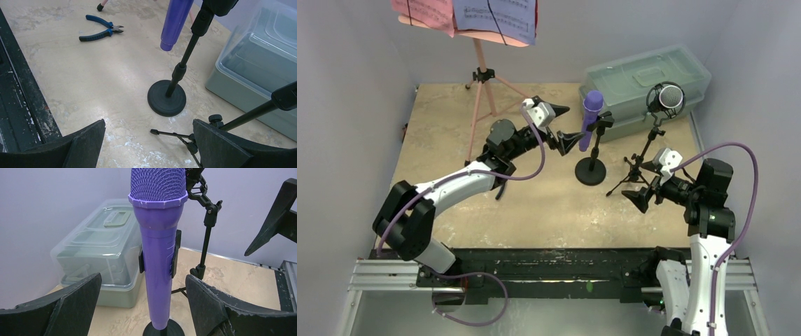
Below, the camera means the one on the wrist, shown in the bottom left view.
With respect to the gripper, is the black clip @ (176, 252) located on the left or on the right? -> right
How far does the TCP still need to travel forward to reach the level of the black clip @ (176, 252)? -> 1.1 inches
